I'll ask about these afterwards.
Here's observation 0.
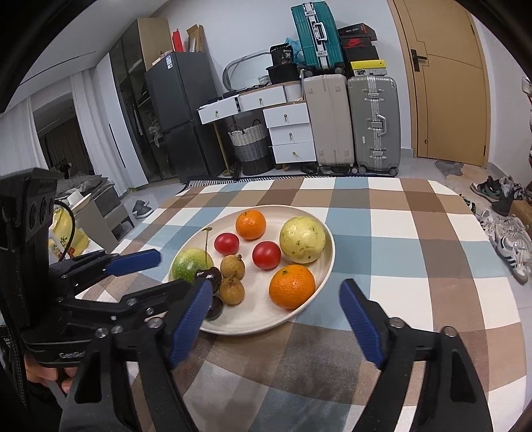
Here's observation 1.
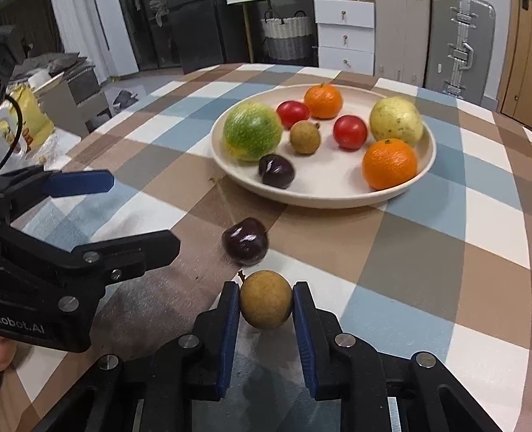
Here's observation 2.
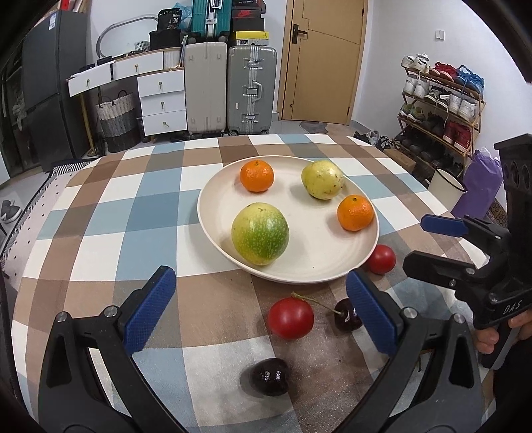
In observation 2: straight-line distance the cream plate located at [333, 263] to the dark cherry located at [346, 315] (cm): 7.2
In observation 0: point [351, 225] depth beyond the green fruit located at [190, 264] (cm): 8.7
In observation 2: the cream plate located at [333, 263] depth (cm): 21.4
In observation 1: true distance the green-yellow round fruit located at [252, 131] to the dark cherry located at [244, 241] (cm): 9.7
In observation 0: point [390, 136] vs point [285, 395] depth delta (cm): 116.1
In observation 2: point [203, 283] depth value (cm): 19.4
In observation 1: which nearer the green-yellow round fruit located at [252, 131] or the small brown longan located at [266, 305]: small brown longan
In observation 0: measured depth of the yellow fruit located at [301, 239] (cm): 21.3
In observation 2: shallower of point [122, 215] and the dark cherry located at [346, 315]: dark cherry located at [346, 315]
